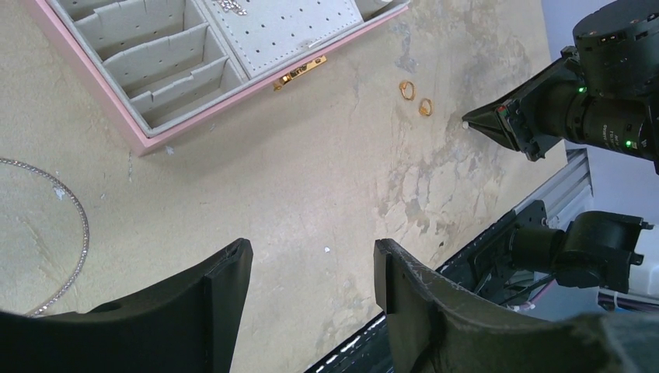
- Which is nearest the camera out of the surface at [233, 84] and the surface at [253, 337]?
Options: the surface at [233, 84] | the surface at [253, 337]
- the surface at [233, 84]
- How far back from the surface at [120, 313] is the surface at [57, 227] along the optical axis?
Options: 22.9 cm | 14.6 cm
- 14.6 cm
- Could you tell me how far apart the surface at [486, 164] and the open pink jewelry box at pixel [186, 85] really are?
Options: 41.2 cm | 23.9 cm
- 41.2 cm
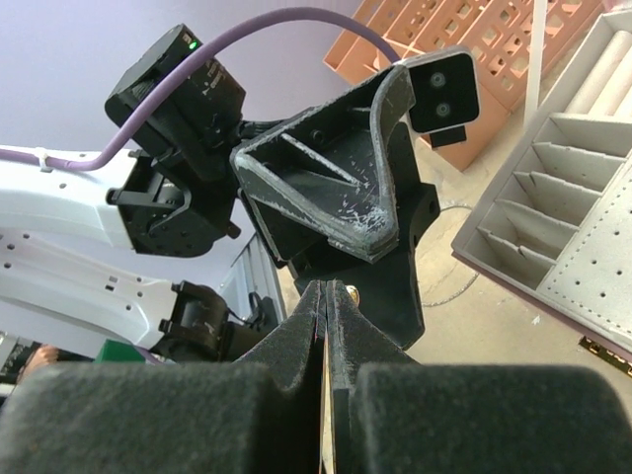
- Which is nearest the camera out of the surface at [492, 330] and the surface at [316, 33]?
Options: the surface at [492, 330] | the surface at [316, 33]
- the surface at [492, 330]
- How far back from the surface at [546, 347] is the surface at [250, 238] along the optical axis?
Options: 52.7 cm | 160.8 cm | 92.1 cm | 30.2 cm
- 52.7 cm
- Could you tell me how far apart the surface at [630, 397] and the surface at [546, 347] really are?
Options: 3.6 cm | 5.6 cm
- 5.6 cm
